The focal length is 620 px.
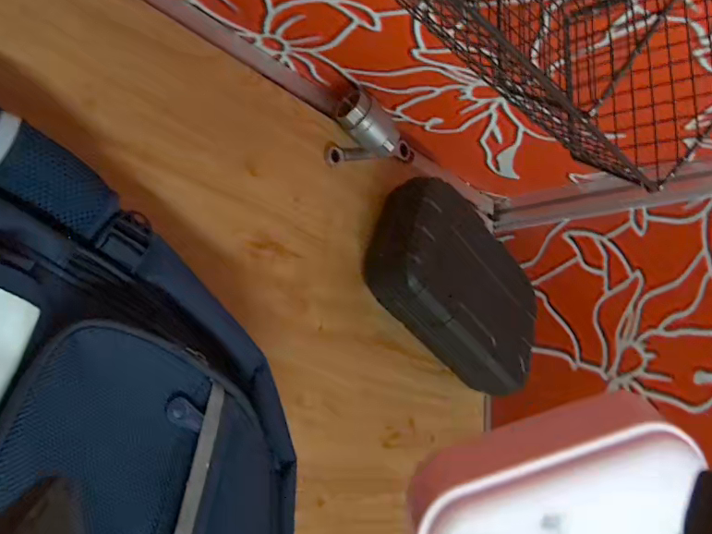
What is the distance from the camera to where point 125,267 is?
0.414 m

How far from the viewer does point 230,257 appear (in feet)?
1.760

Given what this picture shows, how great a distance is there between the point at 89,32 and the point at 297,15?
0.595 ft

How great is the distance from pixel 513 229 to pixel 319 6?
1.615ft

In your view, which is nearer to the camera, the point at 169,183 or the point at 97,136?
the point at 97,136

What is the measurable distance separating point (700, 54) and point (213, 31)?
44.8 cm

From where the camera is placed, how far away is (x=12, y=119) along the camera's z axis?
0.358 meters

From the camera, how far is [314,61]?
0.611 m

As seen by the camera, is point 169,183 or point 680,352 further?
point 680,352

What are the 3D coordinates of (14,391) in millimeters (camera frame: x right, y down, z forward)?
(-173, 56, 336)

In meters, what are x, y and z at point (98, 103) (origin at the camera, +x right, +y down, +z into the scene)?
(-0.193, -0.116, 0.459)

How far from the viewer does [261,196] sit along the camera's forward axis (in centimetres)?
56.6

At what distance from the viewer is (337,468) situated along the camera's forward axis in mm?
610

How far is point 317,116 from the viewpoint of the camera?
0.627 meters

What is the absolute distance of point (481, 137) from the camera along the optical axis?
0.730 m

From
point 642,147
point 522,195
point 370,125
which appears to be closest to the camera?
point 370,125

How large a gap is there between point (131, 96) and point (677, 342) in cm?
64.4

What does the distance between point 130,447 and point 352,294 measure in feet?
1.007

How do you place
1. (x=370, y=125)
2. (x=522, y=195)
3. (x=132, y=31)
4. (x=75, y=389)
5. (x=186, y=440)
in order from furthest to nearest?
(x=522, y=195) > (x=370, y=125) > (x=132, y=31) > (x=186, y=440) > (x=75, y=389)

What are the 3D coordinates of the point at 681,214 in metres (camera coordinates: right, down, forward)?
(0.405, -0.064, 0.762)

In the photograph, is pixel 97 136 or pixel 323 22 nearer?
pixel 97 136

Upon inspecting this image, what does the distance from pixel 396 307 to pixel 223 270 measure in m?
0.191

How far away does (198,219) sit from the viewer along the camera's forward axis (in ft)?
1.694
